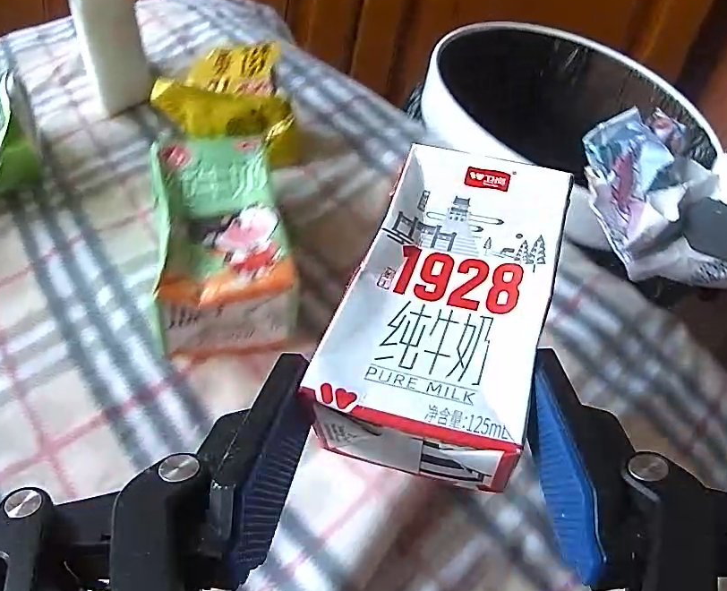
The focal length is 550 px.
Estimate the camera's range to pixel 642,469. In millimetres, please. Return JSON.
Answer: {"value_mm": 75}
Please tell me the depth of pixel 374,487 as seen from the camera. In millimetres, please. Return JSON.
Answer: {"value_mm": 155}
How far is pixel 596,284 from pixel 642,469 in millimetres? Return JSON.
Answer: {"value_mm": 164}
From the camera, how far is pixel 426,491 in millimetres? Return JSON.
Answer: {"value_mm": 166}
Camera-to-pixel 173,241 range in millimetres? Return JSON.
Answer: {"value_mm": 179}
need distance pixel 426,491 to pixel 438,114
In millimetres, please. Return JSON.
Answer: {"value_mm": 202}
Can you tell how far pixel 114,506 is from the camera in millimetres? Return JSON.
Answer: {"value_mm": 72}
